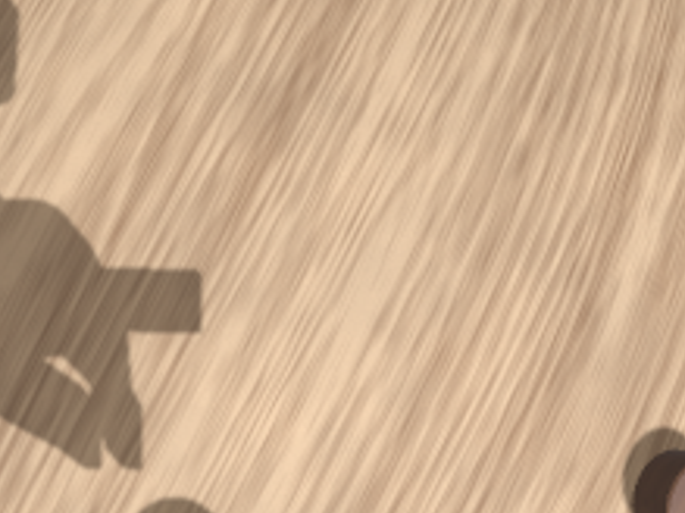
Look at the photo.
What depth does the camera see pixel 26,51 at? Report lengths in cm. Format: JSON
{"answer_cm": 25.1}
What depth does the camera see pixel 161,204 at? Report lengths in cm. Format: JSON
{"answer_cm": 25.1}
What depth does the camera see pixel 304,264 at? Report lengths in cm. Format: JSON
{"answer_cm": 25.6}
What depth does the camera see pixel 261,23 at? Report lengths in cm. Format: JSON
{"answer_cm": 26.7}
